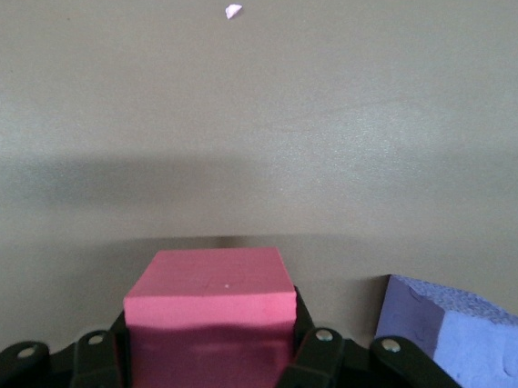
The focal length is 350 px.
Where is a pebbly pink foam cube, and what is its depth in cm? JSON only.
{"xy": [209, 313], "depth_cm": 12.0}
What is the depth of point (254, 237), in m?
0.221
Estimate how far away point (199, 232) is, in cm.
22.0
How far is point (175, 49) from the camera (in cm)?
21.7
